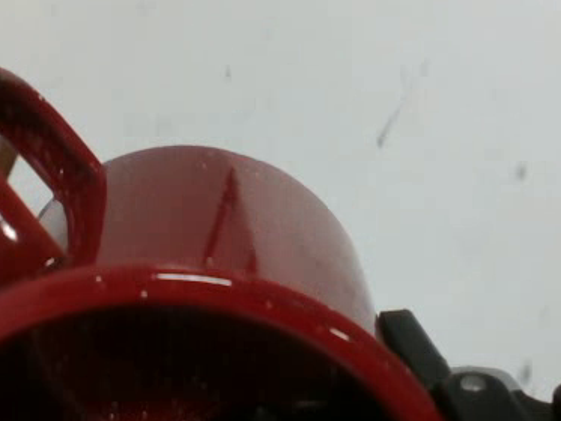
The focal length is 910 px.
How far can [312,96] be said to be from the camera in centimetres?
49.1

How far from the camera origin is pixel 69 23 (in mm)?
559

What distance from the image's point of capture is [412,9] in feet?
1.628

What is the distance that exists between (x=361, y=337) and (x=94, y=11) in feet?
1.531

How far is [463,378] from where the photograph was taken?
0.497 feet

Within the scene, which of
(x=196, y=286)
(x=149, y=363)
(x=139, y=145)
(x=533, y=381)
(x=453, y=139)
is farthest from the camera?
(x=139, y=145)

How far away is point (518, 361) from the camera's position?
0.401 meters

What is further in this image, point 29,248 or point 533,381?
point 533,381

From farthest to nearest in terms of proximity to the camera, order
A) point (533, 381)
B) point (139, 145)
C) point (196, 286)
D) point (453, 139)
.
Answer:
1. point (139, 145)
2. point (453, 139)
3. point (533, 381)
4. point (196, 286)

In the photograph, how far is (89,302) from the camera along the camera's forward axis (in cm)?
12.2

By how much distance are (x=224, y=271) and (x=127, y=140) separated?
1.295 feet

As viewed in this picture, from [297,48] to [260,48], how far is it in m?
0.021

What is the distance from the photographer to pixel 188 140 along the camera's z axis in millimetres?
501

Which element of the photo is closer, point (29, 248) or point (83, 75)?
point (29, 248)

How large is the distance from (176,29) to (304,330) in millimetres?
432

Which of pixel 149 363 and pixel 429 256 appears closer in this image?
pixel 149 363

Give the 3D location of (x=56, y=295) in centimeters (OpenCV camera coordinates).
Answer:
(-3.1, 1.2, 12.3)

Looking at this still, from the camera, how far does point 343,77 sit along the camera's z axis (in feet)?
1.609

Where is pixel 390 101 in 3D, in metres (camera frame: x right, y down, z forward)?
(0.056, -0.056, 0.475)

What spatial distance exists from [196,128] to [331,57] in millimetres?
83

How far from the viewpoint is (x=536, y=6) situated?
0.475 m

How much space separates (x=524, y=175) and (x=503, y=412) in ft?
1.027

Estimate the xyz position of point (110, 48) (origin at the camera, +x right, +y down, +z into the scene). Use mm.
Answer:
(-101, -96, 542)
